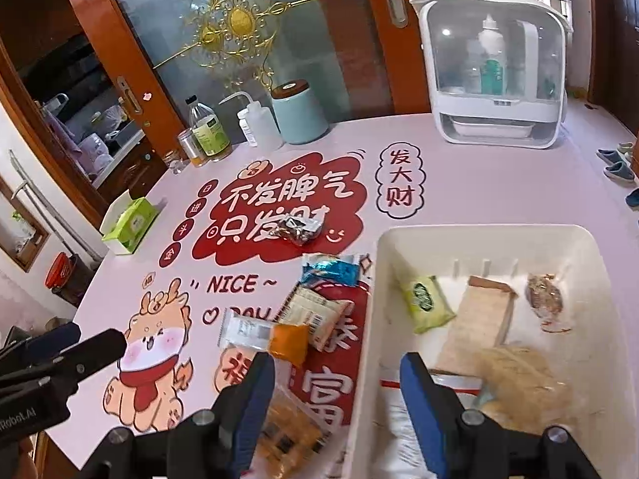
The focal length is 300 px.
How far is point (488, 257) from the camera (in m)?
0.31
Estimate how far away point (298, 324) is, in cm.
35.6
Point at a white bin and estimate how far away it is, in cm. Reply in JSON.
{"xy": [589, 355], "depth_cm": 22.6}
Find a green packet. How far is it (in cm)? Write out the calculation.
Pixel: (428, 306)
Opposite edges: (408, 309), (444, 296)
Size in pixels = √((444 - 408)² + (309 - 296)²) = 38 px
Real size ≈ 4.3 cm
Depth = focal length × real size / size in pixels = 300 × 4.3 / 38 = 33.9 cm
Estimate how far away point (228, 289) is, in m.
0.44
